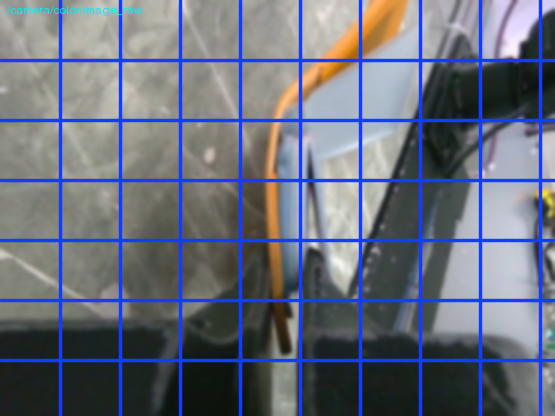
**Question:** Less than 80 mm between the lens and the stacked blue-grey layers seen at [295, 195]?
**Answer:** No

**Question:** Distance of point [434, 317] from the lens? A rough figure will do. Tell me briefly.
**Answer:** The depth of point [434, 317] is 329 mm.

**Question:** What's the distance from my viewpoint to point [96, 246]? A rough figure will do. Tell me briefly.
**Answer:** Point [96, 246] is at a depth of 150 mm.

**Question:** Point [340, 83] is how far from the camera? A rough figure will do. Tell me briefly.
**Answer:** Looking through the camera, point [340, 83] is about 141 mm away.

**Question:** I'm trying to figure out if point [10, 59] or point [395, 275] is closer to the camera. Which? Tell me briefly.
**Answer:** The nearer to the camera, of point [10, 59] and point [395, 275], is point [10, 59].

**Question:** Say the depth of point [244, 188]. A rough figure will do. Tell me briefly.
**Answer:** Point [244, 188] is at a depth of 202 mm.

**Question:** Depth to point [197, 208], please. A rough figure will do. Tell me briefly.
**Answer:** The range from the camera to point [197, 208] is 182 mm.

